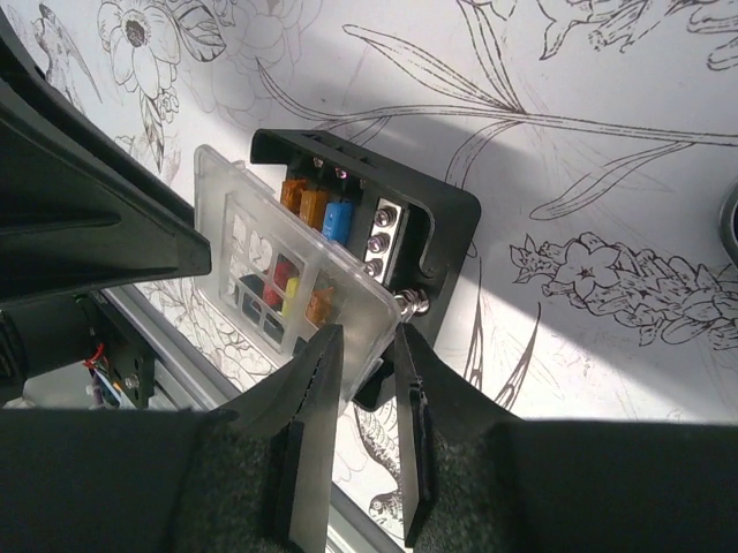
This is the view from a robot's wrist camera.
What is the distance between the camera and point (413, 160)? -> 17.2 cm
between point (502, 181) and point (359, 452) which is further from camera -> Point (359, 452)
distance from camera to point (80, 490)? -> 3.1 cm
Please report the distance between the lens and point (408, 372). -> 10.0 cm
